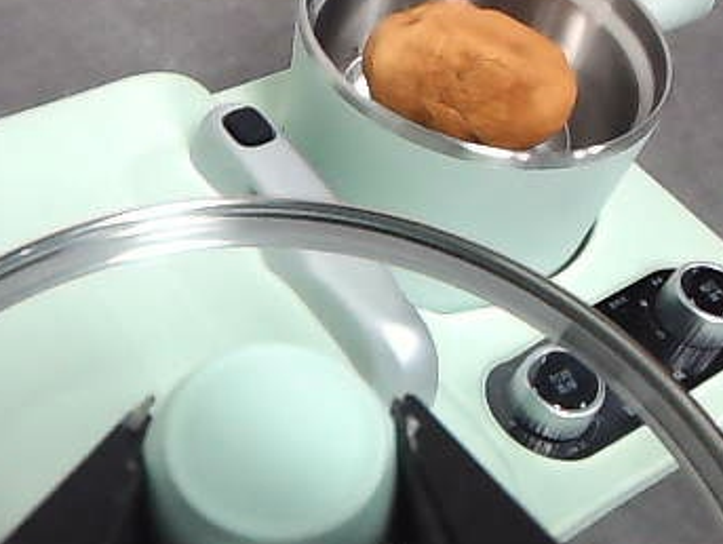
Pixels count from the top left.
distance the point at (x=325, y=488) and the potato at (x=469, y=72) approximately 305 millimeters
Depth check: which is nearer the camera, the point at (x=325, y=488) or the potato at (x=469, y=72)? the point at (x=325, y=488)
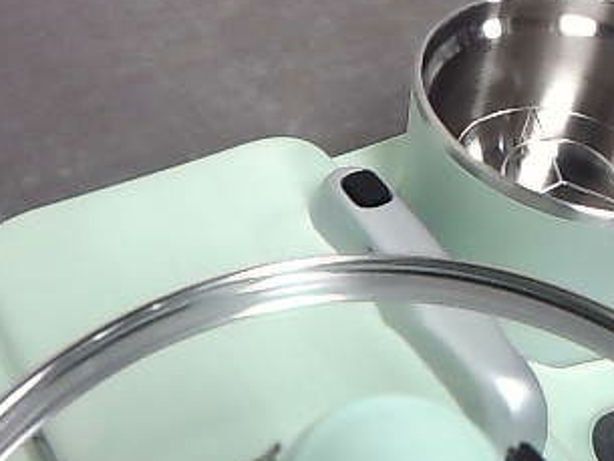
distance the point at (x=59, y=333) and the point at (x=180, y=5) approximately 366 millimeters
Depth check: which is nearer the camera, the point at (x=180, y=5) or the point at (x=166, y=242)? the point at (x=166, y=242)
